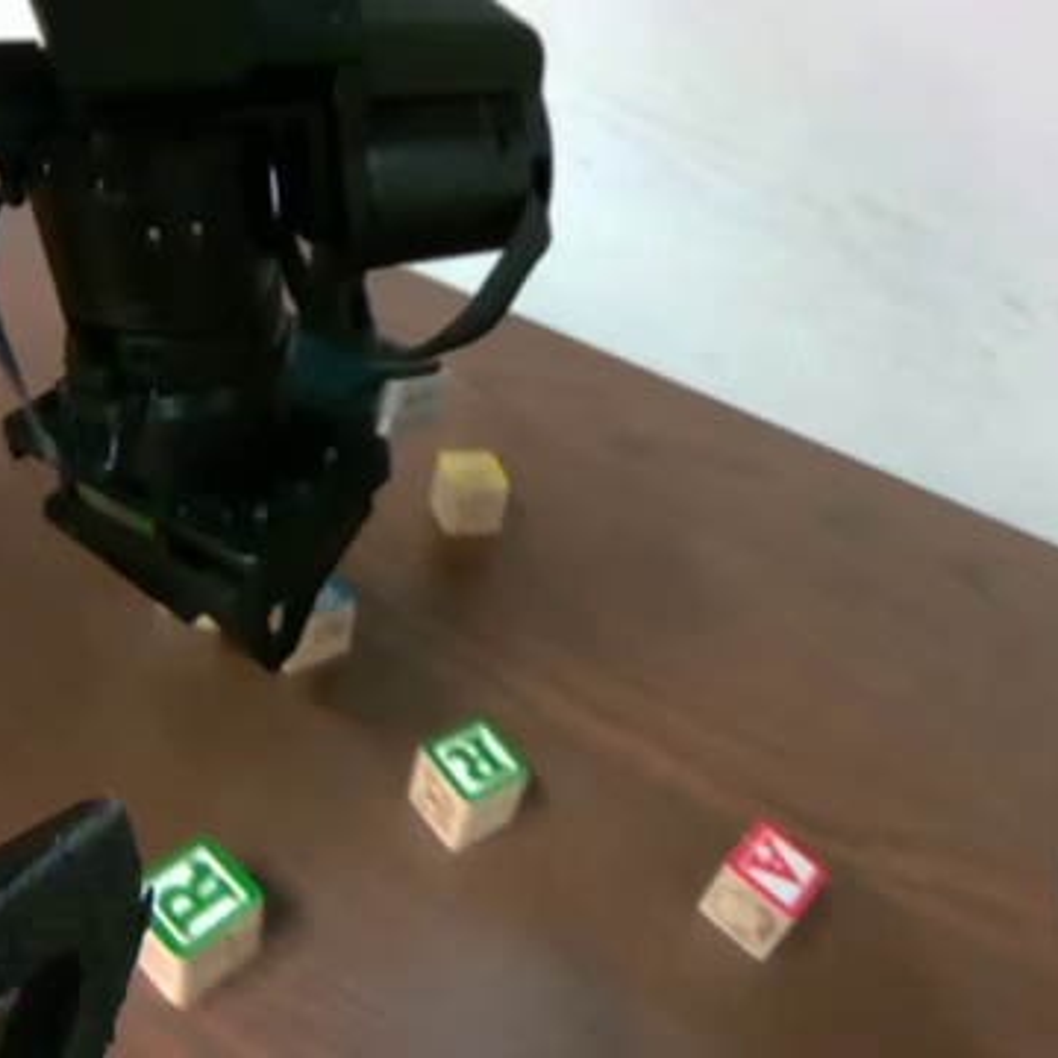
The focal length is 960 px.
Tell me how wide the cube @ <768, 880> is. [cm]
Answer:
around 4.1 cm
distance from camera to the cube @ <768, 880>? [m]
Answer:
around 0.341 m
